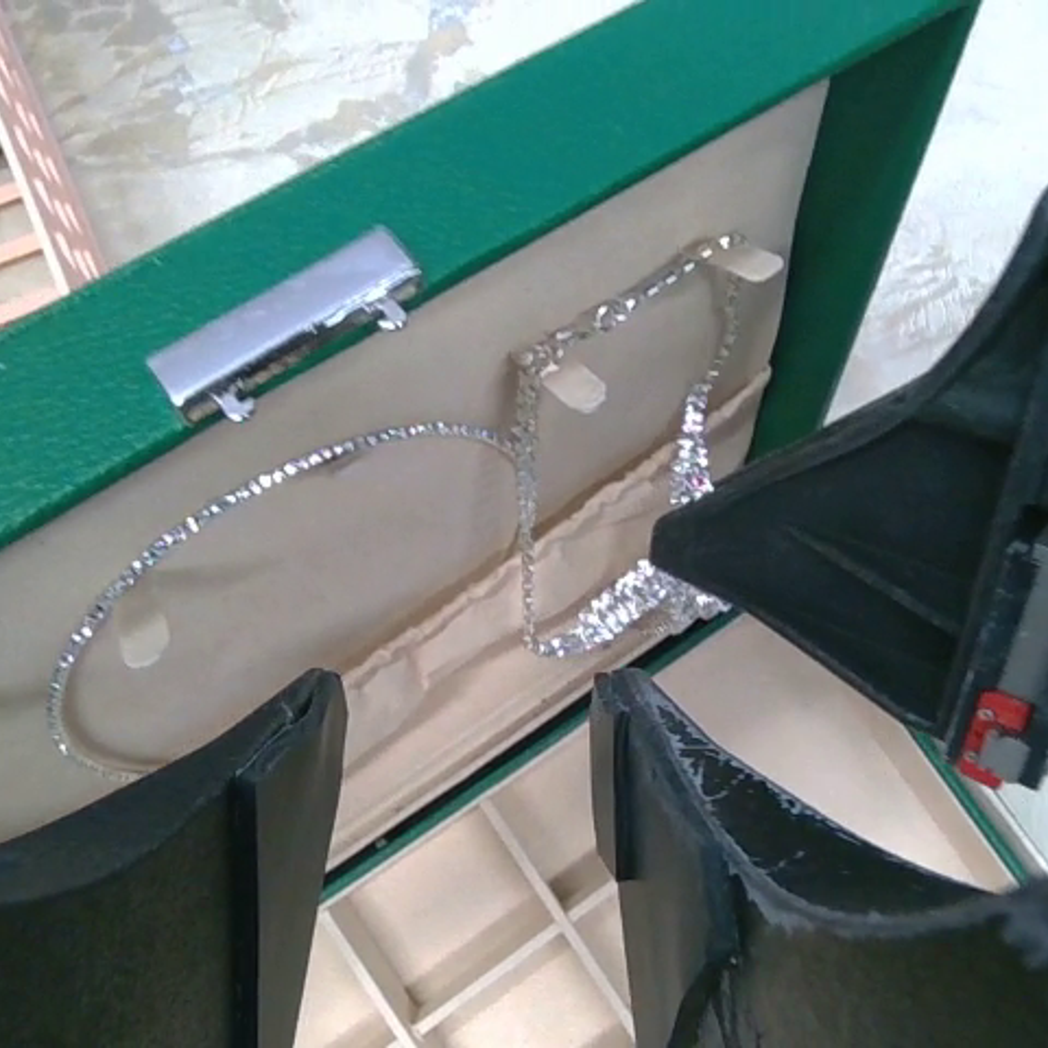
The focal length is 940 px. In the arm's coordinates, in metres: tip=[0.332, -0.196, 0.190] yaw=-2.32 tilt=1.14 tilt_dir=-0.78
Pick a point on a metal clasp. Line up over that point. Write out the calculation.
Metal clasp: pixel (350, 289)
Where the gripper would land: (468, 750)
Offset right in the picture: about -0.018 m
Offset up in the picture: about 0.038 m
Picture right, in the arm's axes = (cos(yaw), sin(yaw)) = (cos(-2.32), sin(-2.32)) = (-0.681, -0.732)
Picture up, in the arm's axes = (-sin(yaw), cos(yaw)) = (0.732, -0.681)
Move = offset right * picture right + offset up * picture up = -0.018 * (-0.681, -0.732) + 0.038 * (0.732, -0.681) = (0.040, -0.013) m
Goal = tip + move = (0.332, -0.196) + (0.040, -0.013) = (0.372, -0.209) m
Distance to move = sqrt(0.040^2 + (-0.013)^2) = 0.042 m
Lined up before the move (within 0.02 m)? 0.042 >= 0.02, so no
